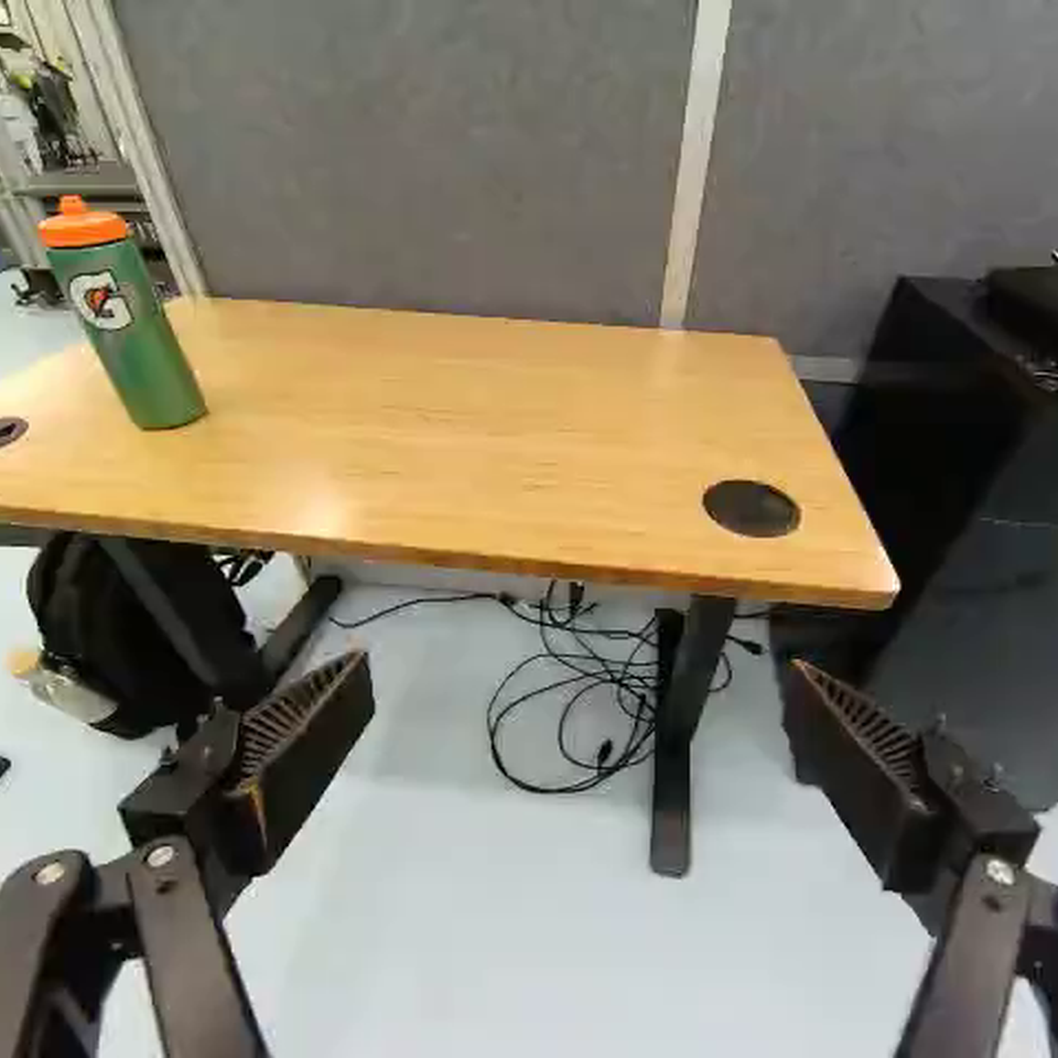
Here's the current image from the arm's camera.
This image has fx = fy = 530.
(1) Check whether the width of the green bottle is under 18 cm. Reply YES or NO.
Solution: YES
(2) Which one's further back, the black backpack located at (104,638) or the green bottle?
Solution: Comparing the black backpack located at (104,638) with the green bottle, the object at greater depth is the black backpack.
(3) how far away is the round dark grommet located at (750,508) from the camera in this shot
Answer in cm.
Solution: The camera sees the round dark grommet located at (750,508) at a depth of 51.8 cm.
